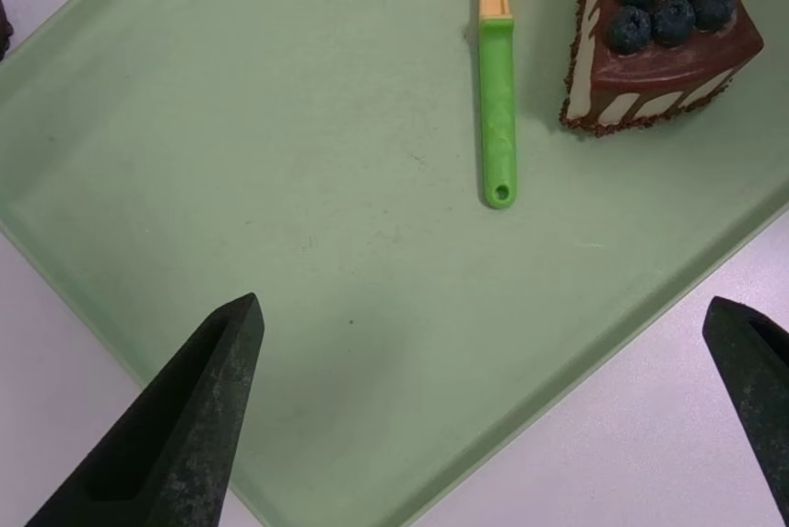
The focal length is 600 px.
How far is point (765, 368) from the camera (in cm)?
10.0
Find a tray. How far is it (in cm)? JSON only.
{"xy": [217, 146], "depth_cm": 26.6}
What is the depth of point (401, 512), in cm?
27.6
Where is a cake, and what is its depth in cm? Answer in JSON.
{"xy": [659, 49], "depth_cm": 22.0}
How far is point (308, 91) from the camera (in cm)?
26.5
